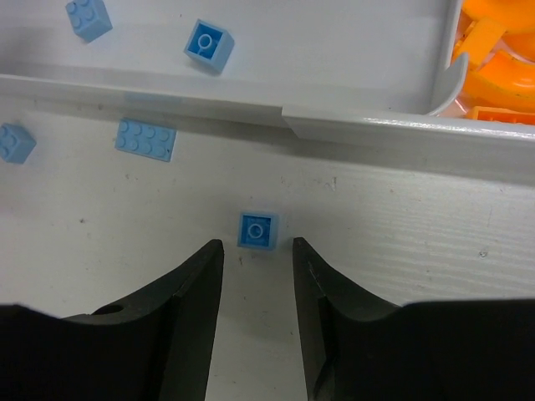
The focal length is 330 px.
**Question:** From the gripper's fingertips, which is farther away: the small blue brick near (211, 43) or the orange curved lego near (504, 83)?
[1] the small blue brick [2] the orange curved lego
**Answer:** 2

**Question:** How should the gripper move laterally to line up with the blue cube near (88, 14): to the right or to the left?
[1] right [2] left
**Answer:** 2

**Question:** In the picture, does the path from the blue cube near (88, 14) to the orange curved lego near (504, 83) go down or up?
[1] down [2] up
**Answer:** 1

